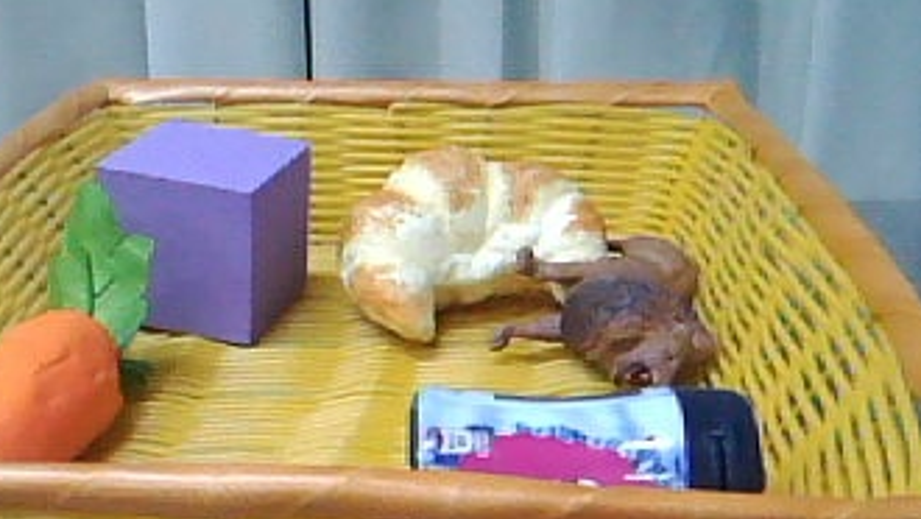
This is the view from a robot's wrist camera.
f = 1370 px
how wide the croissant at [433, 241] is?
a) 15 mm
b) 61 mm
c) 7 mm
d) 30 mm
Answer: b
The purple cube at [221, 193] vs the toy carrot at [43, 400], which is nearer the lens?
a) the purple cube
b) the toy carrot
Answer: b
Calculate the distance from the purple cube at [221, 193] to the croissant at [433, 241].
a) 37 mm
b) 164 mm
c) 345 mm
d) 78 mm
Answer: d
